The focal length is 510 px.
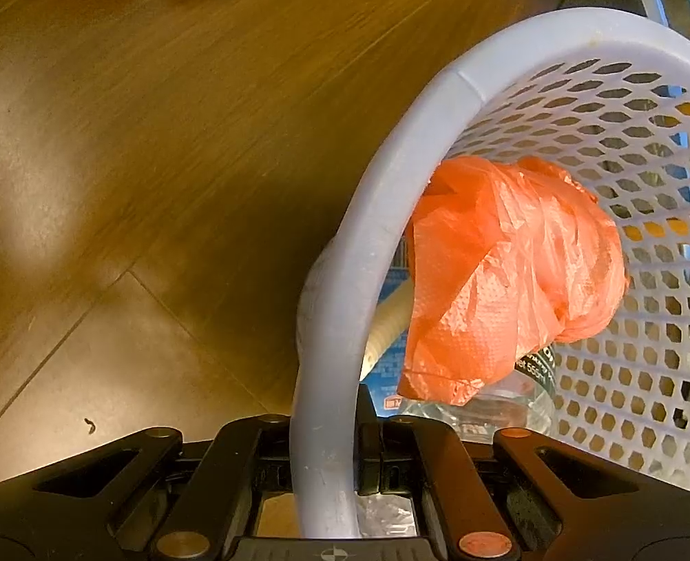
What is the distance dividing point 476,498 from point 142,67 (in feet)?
0.80

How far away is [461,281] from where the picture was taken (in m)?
0.11

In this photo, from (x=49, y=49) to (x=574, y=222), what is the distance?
8.94 inches

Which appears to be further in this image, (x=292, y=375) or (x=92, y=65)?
(x=292, y=375)

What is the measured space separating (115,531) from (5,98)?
8.32 inches

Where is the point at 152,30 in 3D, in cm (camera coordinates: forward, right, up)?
(23.3, -9.6, 12.5)

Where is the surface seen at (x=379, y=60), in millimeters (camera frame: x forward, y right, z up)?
(339, 24, 148)

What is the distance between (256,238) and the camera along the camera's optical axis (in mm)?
289

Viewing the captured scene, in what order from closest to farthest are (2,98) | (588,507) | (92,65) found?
1. (588,507)
2. (2,98)
3. (92,65)

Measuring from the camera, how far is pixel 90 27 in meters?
0.21

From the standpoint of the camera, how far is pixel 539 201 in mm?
123

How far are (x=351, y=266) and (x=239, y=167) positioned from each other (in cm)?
19.9

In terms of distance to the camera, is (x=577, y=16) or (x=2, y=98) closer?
(x=577, y=16)

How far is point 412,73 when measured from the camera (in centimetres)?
36.2

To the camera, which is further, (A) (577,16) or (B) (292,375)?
(B) (292,375)

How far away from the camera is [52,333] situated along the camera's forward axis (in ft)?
0.71

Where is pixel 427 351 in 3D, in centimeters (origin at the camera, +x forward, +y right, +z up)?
(11.2, 1.8, -1.5)

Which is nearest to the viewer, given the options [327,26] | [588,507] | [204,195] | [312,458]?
[588,507]

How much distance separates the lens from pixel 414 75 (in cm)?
36.3

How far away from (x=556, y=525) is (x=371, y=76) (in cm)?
32.2

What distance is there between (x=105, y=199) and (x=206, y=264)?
0.209ft

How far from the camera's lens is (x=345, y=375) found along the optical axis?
0.10 metres

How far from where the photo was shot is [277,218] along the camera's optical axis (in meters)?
0.30
